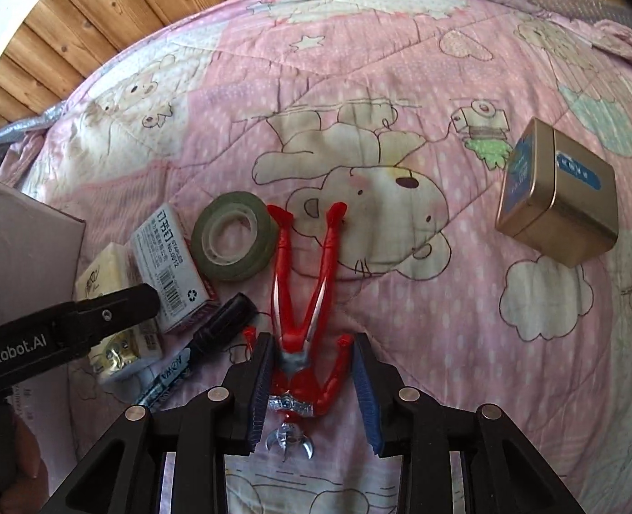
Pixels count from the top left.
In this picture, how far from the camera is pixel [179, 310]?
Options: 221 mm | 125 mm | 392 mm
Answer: 125 mm
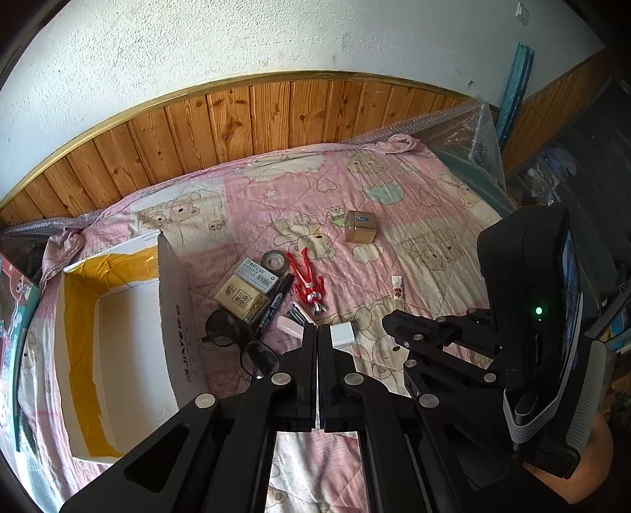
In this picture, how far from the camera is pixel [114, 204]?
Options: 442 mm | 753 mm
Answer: 442 mm
